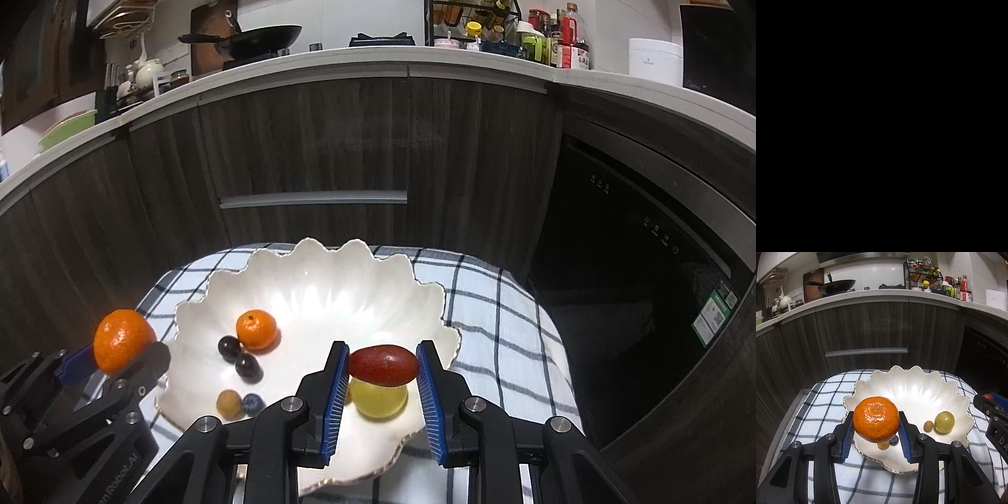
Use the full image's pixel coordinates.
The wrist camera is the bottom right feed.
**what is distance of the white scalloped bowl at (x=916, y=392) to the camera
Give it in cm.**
About 33.0 centimeters

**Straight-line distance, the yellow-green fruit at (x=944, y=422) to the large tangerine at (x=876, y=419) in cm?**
About 18.6 centimeters

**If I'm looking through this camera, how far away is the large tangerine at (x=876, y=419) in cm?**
About 9.0 centimeters

